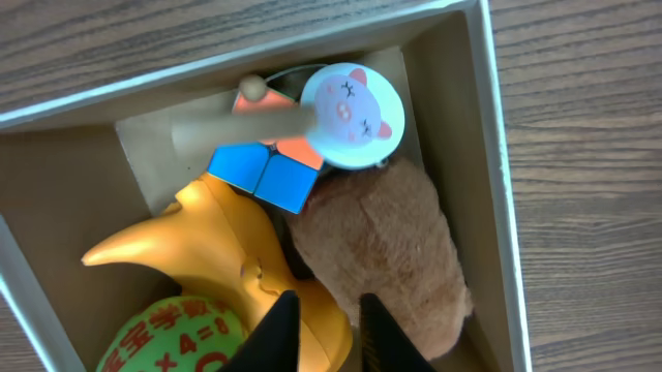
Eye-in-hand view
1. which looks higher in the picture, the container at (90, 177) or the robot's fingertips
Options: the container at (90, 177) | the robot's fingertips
the container at (90, 177)
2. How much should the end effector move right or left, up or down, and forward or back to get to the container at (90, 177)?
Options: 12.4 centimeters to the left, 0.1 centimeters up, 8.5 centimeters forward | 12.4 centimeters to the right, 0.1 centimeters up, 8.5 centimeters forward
12.4 centimeters to the left, 0.1 centimeters up, 8.5 centimeters forward
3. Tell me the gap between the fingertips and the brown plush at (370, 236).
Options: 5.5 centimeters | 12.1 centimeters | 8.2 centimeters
5.5 centimeters
